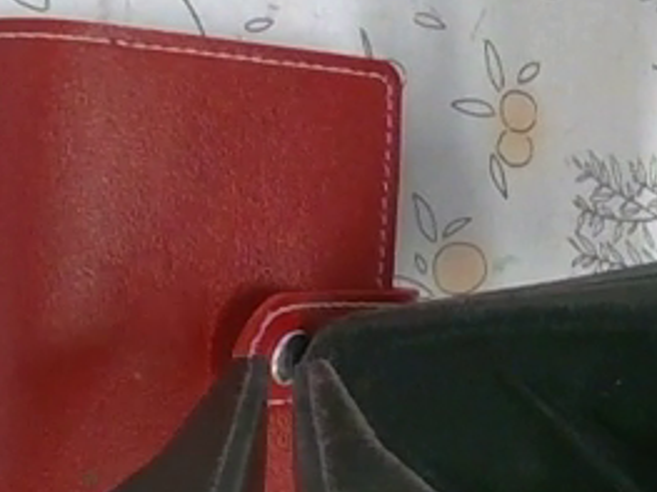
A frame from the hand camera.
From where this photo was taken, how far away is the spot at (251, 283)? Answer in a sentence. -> The range from the camera to the spot at (251, 283) is 18.2 centimeters.
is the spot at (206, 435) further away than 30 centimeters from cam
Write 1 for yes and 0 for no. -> 0
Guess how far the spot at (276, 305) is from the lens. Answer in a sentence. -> In camera coordinates, the spot at (276, 305) has a depth of 17.7 centimeters.
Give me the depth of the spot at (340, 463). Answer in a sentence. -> The spot at (340, 463) has a depth from the camera of 10.3 centimeters.
